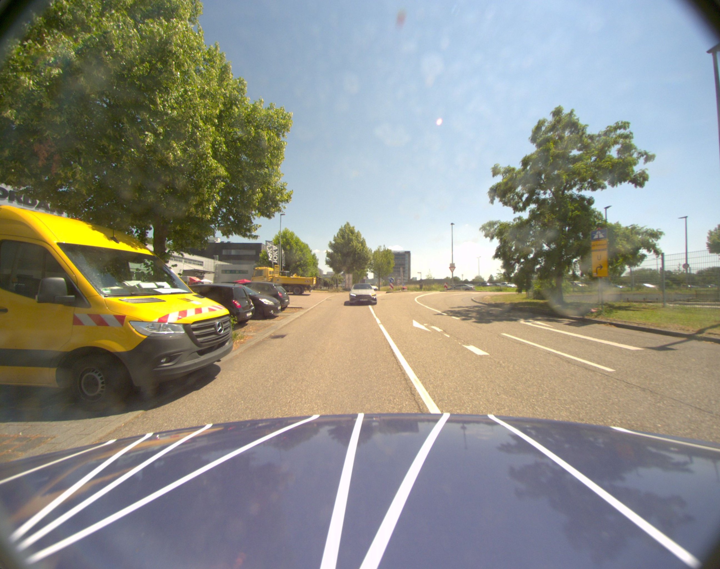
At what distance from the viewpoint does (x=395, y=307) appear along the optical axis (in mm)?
16107

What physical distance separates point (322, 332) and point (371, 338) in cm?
180

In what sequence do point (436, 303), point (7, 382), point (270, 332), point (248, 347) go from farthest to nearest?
point (436, 303), point (270, 332), point (248, 347), point (7, 382)

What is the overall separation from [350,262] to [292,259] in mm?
14089

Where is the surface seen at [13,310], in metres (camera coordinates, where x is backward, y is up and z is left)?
(-2.99, -0.28, 4.11)

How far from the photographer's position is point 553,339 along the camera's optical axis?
23.8ft

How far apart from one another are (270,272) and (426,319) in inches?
828

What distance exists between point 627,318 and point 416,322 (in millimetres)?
7526

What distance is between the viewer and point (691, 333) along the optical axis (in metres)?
6.77

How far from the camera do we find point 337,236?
125 feet

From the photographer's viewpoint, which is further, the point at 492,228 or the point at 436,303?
the point at 436,303

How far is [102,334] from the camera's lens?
3.00 metres

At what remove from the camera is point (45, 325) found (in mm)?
2989

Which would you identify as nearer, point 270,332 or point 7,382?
point 7,382

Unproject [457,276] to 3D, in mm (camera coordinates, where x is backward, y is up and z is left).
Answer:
(-30410, 1284, -11521)

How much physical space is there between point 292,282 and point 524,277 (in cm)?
2013

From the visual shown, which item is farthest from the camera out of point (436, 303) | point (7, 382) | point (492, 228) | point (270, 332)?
point (436, 303)

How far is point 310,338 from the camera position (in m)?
7.84

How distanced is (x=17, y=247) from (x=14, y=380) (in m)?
1.58

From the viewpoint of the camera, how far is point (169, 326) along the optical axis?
350 centimetres

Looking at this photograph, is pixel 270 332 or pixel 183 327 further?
pixel 270 332

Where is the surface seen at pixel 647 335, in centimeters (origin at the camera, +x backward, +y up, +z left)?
(-692, -132, -782)

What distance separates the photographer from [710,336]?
20.8 ft
